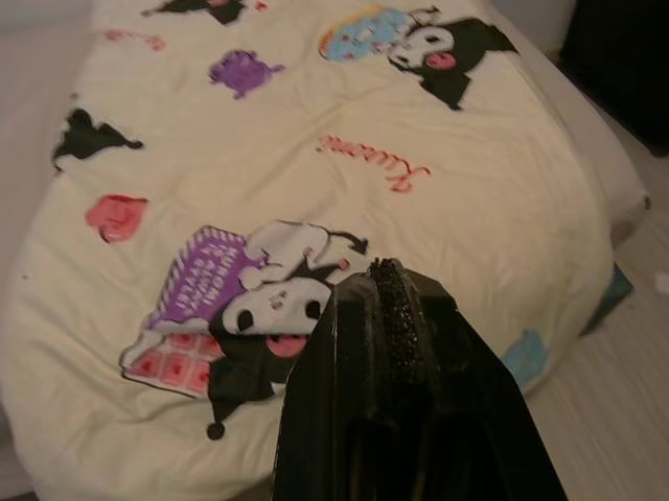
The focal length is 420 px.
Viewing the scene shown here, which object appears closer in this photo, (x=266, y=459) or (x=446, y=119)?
(x=266, y=459)

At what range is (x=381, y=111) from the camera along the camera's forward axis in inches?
22.70

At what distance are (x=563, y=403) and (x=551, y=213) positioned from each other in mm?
536

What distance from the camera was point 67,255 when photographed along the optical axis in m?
0.478

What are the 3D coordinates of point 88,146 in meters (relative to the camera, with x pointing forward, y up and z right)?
(0.613, 0.145, -0.356)

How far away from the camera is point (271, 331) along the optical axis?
1.362 ft

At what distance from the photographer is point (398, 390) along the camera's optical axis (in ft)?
0.214

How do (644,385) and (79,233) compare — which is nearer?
(79,233)

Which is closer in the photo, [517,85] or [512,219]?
[512,219]

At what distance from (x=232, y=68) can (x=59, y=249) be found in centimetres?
36.3

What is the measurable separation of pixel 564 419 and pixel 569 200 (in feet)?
1.773

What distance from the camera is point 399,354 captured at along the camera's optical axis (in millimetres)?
69

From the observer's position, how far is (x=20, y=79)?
90.4 cm

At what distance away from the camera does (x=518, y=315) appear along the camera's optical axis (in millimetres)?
431

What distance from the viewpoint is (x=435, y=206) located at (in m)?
0.468

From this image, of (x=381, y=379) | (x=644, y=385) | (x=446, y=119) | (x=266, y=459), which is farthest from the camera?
(x=644, y=385)

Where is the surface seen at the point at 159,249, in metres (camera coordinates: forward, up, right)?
(0.477, -0.003, -0.197)

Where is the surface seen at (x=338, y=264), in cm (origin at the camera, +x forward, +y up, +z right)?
(44.0, -1.8, 0.2)

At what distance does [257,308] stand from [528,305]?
273mm

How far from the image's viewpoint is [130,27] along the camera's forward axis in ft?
2.692

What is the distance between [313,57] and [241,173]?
24.1 cm

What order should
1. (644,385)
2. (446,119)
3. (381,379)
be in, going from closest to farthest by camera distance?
(381,379), (446,119), (644,385)

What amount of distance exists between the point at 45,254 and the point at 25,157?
0.431 metres
